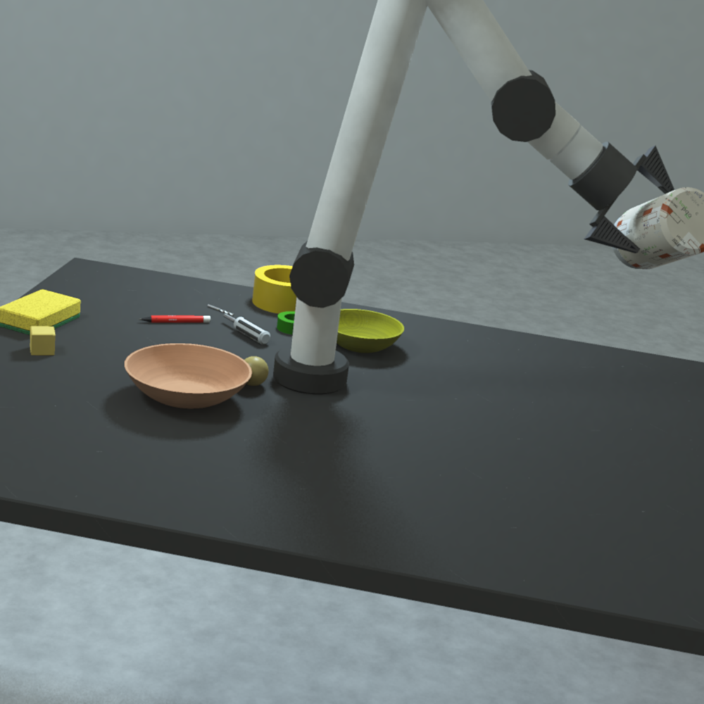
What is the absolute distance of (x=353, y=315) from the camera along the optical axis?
73.26 inches

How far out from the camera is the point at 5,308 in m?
1.714

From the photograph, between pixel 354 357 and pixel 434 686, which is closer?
pixel 354 357

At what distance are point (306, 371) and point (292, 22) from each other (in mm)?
3427

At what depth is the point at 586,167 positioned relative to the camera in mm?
1508

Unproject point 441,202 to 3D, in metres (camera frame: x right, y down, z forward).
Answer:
(0.389, -0.653, 5.264)

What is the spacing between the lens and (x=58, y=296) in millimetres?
1782

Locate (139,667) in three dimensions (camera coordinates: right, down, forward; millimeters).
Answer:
(-403, 598, 2289)

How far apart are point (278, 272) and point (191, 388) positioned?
0.434 metres

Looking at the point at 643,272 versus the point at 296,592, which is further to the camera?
the point at 643,272

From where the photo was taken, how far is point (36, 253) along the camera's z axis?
450.4 cm

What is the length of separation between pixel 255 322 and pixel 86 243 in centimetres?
297.6

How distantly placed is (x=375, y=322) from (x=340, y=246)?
0.303 metres

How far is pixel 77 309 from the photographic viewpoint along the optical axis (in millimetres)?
1779

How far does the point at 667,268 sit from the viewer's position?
17.589 ft

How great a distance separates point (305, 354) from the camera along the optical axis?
1630 mm

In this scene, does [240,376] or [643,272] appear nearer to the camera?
[240,376]

